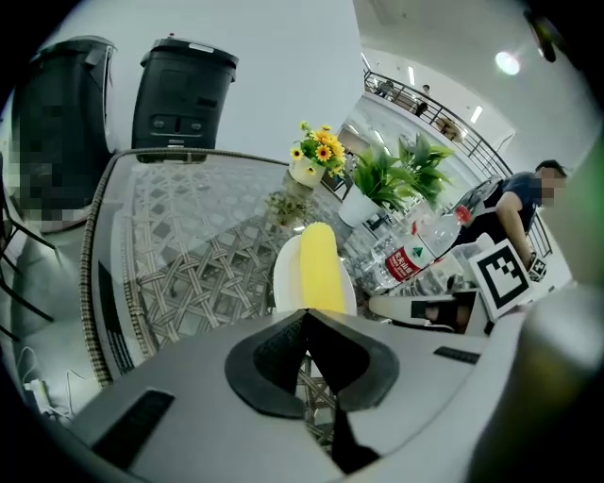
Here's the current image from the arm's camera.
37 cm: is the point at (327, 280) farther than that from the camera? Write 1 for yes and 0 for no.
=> 0
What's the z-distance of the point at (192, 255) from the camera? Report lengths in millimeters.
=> It's 141 mm away.
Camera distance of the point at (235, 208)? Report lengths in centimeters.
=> Around 22.4 cm.
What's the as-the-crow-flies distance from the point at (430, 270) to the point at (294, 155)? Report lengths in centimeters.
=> Approximately 40.6 cm.
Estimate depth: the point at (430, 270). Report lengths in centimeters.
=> I'd say 21.0 cm.
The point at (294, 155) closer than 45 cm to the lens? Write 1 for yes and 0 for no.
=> 1
